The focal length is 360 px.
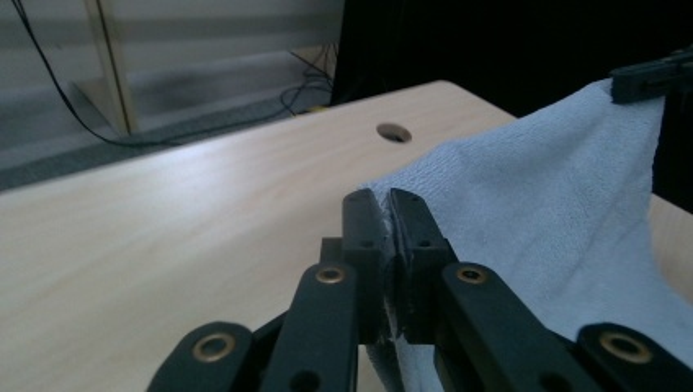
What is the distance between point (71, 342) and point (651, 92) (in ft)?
1.457

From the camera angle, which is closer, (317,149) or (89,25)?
(317,149)

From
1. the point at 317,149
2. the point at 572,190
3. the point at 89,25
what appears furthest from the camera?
the point at 89,25

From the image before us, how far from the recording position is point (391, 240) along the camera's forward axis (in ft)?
0.307

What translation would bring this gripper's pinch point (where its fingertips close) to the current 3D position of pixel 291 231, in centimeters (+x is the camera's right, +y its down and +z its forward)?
(-5.9, 2.4, 20.4)

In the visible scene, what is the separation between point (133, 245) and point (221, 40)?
1.384 metres

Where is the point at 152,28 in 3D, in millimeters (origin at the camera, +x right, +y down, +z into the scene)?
(-678, -587, 1230)

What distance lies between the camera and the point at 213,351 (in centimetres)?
5.7

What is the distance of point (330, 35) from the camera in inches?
71.95

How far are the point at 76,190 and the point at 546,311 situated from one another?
1.288ft

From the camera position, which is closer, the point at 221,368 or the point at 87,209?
the point at 221,368

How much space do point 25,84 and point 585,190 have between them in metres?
1.407

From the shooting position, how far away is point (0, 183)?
106.5 cm

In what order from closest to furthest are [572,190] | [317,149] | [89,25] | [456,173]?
[456,173] < [572,190] < [317,149] < [89,25]

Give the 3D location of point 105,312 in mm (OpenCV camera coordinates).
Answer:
(-160, 77, 233)

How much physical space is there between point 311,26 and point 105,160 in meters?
1.078

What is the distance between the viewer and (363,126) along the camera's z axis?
47.8 cm

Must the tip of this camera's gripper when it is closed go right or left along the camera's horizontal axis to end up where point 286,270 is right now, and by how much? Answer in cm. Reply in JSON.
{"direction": "left", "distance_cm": 5.8}

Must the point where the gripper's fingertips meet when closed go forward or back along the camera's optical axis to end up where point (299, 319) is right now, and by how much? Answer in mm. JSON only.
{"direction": "back", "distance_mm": 54}

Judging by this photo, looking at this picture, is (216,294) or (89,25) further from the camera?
(89,25)

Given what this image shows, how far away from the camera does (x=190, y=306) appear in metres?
0.248

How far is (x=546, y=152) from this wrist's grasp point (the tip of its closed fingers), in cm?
17.6

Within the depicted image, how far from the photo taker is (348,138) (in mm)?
448

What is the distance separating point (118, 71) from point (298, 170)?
1197 millimetres

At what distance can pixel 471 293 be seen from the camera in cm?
6.5

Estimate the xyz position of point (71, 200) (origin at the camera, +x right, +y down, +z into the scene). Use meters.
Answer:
(-0.229, 0.003, 0.293)

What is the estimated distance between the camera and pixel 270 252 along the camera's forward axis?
0.295 m
